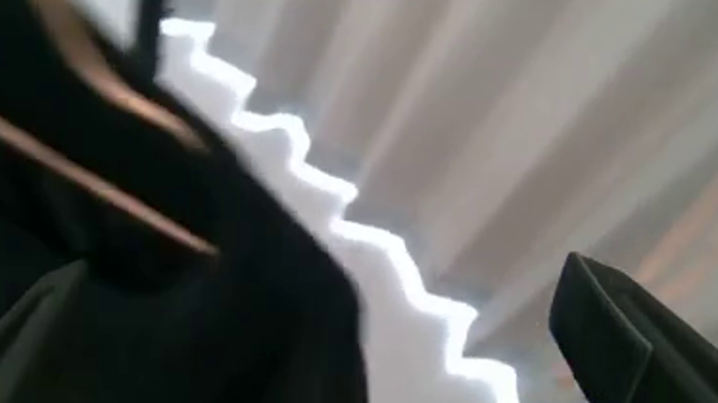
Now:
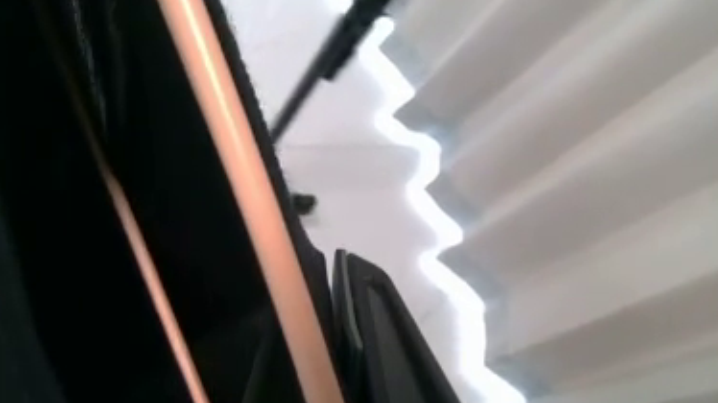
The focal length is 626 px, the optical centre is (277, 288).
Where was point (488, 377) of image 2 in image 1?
[435, 303]
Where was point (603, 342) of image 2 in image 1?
[515, 224]
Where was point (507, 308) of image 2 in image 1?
[421, 233]
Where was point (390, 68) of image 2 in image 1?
[225, 68]
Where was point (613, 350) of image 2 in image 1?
[526, 227]
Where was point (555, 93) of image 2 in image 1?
[373, 24]
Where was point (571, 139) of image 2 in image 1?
[405, 59]
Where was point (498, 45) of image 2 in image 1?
[306, 5]
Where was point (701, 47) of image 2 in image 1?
out of view
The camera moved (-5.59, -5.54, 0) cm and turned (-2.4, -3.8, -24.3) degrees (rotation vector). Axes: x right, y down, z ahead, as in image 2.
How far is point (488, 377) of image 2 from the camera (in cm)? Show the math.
Match in image 1: (435, 303)
Lens distortion: small
Corrected for the turn = (435, 303) rotated by (2.4, 3.8, 24.3) degrees = (463, 351)
Parallax in y = 351 - 377 = -26 px
Pixels from centre = 351 - 288 = 63 px
Depth = (focal length * move down - pixels from centre * move ahead) / parallax = (626 * (-5.54) - 63 * 0) / (-26) = (-3468.04 - 0) / (-26) = -3468.04 / (-26) = 133.4 cm
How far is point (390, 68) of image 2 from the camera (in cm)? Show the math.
Match in image 1: (225, 68)
Lens distortion: small
Corrected for the turn = (225, 68) rotated by (2.4, 3.8, 24.3) degrees = (367, 45)
Parallax in x = 367 - 390 = -23 px
Pixels from centre = 367 - 277 = 90 px
Depth = (focal length * move right - pixels from centre * move ahead) / parallax = (626 * (-5.59) - 90 * 0) / (-23) = (-3499.34 - 0) / (-23) = -3499.34 / (-23) = 152.1 cm
